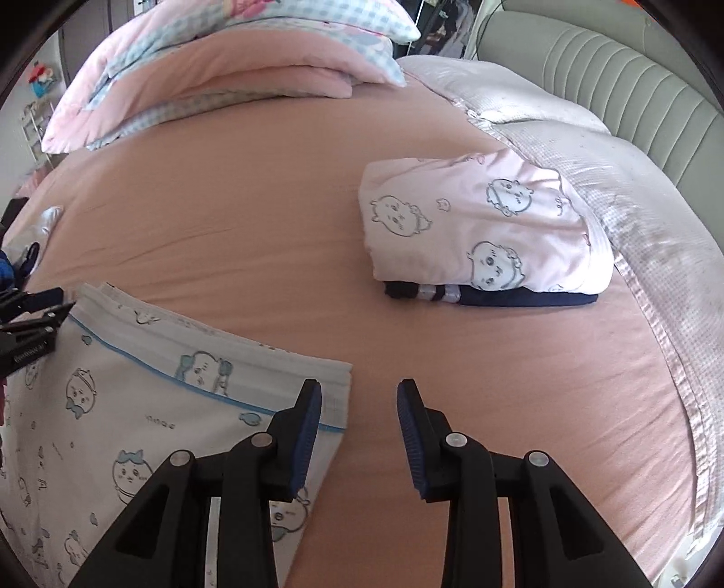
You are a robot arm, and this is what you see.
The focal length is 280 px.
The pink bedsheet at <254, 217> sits 21 cm from the camera.
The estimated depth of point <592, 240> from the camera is 14 cm.
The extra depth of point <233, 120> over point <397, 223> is 20 cm.
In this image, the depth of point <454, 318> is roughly 17 cm.
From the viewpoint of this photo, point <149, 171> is 28 cm away.
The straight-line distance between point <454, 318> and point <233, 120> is 48 cm.
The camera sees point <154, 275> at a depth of 18 cm.
